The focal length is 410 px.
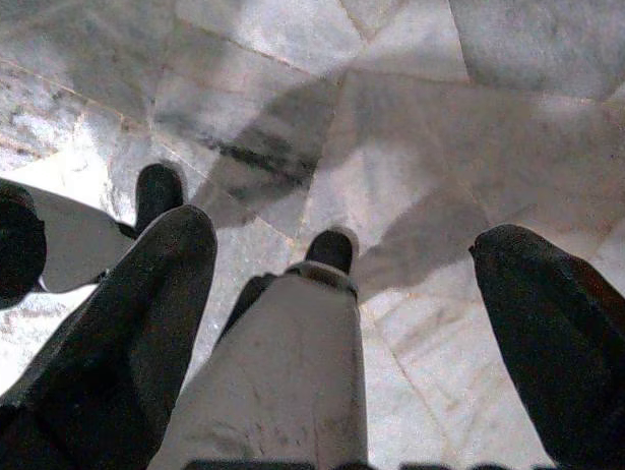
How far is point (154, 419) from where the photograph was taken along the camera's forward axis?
0.070m

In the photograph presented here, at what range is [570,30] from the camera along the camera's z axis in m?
0.562

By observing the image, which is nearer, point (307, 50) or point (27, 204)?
point (27, 204)

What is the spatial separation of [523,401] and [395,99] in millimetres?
555

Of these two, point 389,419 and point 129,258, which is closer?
point 129,258

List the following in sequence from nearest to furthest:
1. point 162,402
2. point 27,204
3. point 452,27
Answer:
point 162,402
point 27,204
point 452,27

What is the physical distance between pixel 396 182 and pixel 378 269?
130mm

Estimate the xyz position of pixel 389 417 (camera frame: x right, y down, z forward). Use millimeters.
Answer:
(117, 277, 627)

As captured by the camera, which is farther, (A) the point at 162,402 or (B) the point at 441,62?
(B) the point at 441,62

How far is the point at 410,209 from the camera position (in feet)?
1.976

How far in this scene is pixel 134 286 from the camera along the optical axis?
0.068 meters

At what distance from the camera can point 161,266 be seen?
0.074 m

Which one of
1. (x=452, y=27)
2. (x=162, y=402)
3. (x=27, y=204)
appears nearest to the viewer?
(x=162, y=402)

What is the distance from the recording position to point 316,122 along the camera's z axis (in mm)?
597

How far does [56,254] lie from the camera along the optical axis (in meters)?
0.347

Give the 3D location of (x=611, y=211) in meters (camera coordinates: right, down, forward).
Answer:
(0.424, -0.034, 0.585)

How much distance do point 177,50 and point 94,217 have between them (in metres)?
0.315

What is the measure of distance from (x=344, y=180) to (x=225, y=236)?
19.6 centimetres

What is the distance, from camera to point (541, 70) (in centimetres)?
57.0

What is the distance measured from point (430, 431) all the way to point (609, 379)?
2.103 feet

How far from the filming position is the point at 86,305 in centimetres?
6.6

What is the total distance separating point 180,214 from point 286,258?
1.711 feet

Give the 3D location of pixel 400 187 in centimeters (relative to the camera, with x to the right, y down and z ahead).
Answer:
(12.8, -6.9, 60.0)
